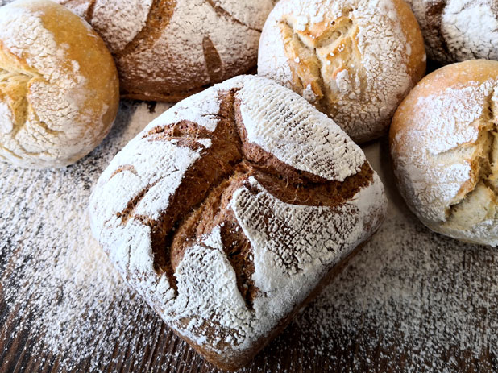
Question: Looking at the picture, what's the actual width of the oblong flour-dusted loaf near 234,213? Give it in centimetres.
Answer: 12.7 centimeters

Question: what depth is the oblong flour-dusted loaf near 234,213 at
Give it in centimetres.
Answer: 39.2 centimeters

